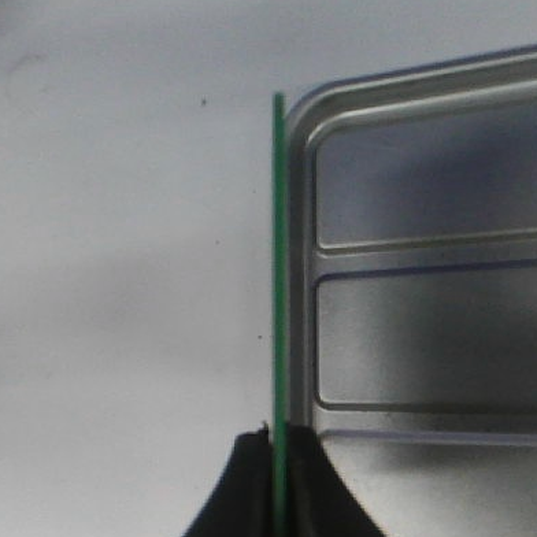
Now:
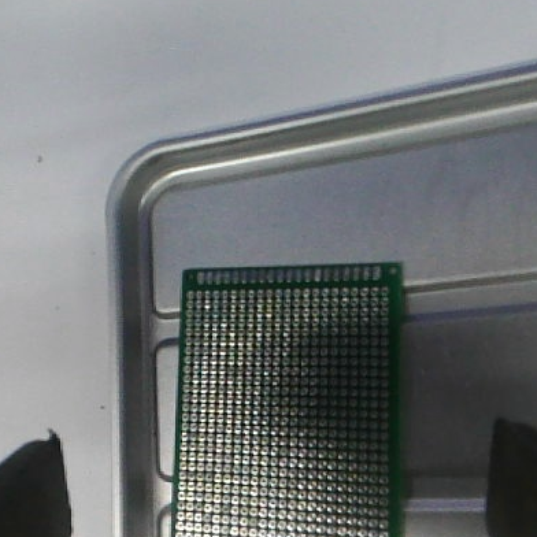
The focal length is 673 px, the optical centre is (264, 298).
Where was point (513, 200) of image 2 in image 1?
out of view
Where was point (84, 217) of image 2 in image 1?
[246, 157]
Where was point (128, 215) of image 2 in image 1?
[296, 153]
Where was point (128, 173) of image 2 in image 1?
[301, 111]
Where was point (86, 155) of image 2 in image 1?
[250, 98]
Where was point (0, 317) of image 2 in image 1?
[160, 250]
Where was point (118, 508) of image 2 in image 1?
hidden
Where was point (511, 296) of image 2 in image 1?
out of view
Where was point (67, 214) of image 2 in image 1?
[229, 154]
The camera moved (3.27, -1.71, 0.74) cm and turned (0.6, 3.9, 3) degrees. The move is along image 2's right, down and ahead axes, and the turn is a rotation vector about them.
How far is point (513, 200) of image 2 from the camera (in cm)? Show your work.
Same point in image 1: out of view, so can't triangulate
Estimated depth ≈ 16.7 cm
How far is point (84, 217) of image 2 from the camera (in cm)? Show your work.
Same point in image 1: (246, 157)
Lens distortion: small
Corrected for the turn = (246, 157) rotated by (-0.6, -3.9, -3) degrees = (193, 166)
Disparity in x = 193 - 84 = 109 px
Pixels from centre = 193 - 264 = -71 px
Depth = (focal length · move right - pixels from centre · move ahead) / disparity = (673 · 3.27 - (-71) · 0.74) / 109 = (2200.71 - (-52.54)) / 109 = 2253.25 / 109 = 20.7 cm
